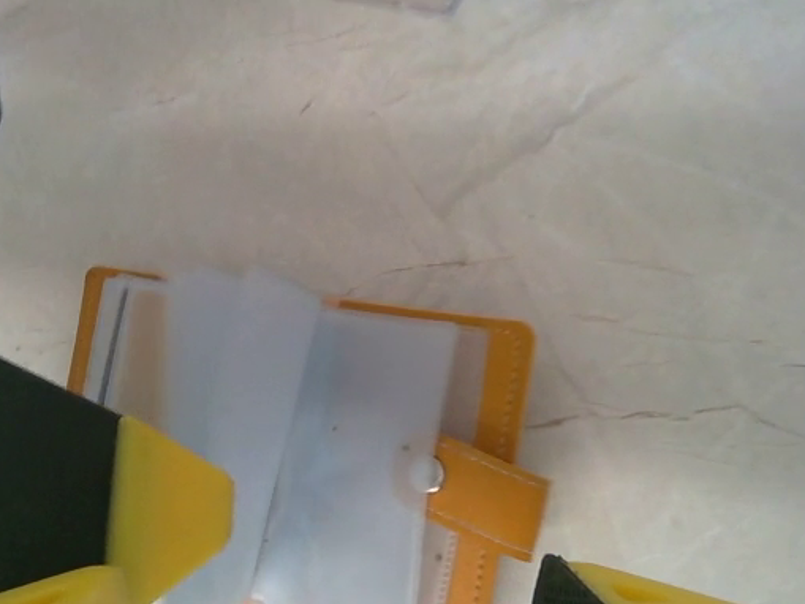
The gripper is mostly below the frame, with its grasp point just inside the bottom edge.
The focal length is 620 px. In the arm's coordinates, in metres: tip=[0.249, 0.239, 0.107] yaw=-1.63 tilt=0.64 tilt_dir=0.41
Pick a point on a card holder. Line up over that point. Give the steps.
Card holder: pixel (484, 514)
Going straight down, the gripper lands at: (430, 517)
Error right in the picture: about 0.015 m
Error up in the picture: about 0.002 m
Picture right, in the arm's axes = (cos(yaw), sin(yaw)) = (cos(-1.63), sin(-1.63)) = (-0.059, -0.998)
Picture up, in the arm's axes = (-sin(yaw), cos(yaw)) = (0.998, -0.059)
Move = error right * picture right + error up * picture up = 0.015 * (-0.059, -0.998) + 0.002 * (0.998, -0.059) = (0.001, -0.015) m
Goal = tip + move = (0.249, 0.239) + (0.001, -0.015) = (0.250, 0.224) m
Distance to move = sqrt(0.001^2 + (-0.015)^2) = 0.015 m
Lined up before moving (within 0.02 m)? 0.015 < 0.02, so yes
